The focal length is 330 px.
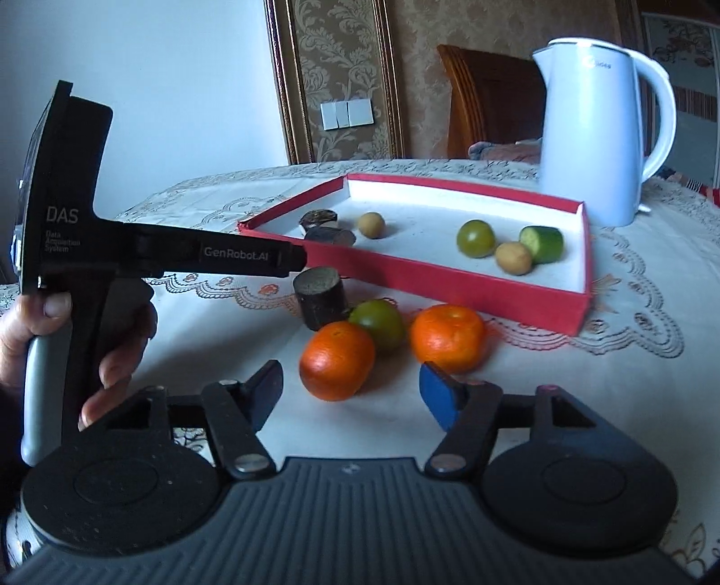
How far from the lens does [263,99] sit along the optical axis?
903mm

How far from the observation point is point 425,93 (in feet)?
3.643

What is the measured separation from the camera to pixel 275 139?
974 mm

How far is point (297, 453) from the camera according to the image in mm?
147

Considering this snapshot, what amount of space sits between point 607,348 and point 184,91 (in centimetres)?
115.4

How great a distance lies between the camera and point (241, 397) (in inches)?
3.60

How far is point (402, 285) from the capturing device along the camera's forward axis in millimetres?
251

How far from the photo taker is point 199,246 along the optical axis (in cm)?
14.0

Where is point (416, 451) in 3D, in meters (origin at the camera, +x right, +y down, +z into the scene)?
(0.031, 0.078, 0.141)

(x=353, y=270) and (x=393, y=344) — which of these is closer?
(x=393, y=344)

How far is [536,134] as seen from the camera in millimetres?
1216

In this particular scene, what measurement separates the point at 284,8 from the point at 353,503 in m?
1.148

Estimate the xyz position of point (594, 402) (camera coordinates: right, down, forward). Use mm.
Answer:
(133, 64, 139)

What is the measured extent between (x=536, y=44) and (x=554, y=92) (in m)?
1.473

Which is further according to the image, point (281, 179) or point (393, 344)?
point (281, 179)

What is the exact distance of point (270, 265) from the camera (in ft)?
0.556

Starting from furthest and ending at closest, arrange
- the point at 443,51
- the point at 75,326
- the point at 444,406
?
the point at 443,51 → the point at 75,326 → the point at 444,406

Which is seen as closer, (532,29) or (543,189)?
(543,189)

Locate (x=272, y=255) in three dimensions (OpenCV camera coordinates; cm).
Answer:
(-4.0, -1.5, 16.9)

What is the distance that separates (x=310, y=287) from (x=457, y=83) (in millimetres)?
1178

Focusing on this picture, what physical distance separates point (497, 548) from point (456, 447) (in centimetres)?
2.8

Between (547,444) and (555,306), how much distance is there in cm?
15.5

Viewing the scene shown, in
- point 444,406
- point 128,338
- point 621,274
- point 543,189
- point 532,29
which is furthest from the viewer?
point 532,29
